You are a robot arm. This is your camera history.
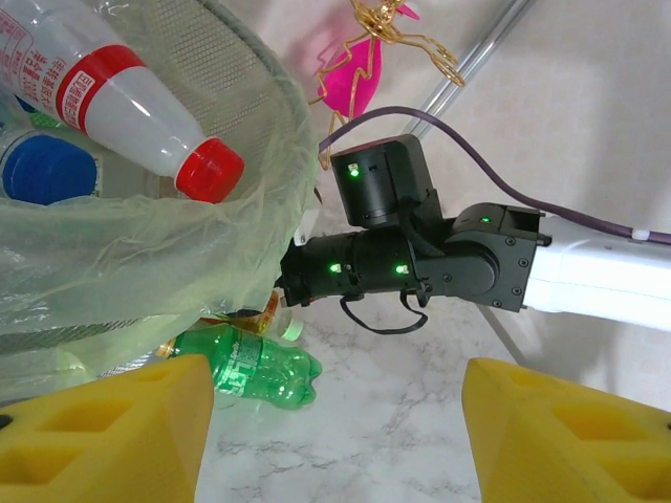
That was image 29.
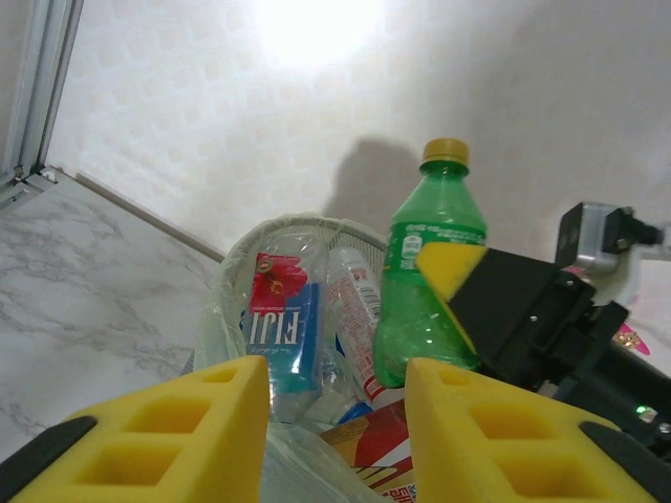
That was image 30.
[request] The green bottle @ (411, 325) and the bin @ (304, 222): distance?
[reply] around 0.158 metres
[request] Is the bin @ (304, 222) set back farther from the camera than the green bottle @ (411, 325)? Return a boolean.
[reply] true
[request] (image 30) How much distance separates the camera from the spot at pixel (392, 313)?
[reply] around 0.249 metres
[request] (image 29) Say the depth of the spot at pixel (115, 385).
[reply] around 0.076 metres
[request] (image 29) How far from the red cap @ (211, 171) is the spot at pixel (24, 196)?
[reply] around 0.076 metres
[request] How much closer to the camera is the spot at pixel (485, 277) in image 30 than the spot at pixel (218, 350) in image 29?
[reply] 0.158 metres
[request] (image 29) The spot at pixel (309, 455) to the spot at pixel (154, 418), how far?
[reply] around 0.381 metres
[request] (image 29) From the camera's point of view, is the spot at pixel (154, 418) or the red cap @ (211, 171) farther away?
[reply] the red cap @ (211, 171)
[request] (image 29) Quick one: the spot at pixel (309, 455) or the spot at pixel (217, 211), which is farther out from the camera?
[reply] the spot at pixel (309, 455)
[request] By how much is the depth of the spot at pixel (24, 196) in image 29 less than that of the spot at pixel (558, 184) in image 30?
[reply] 0.392 metres
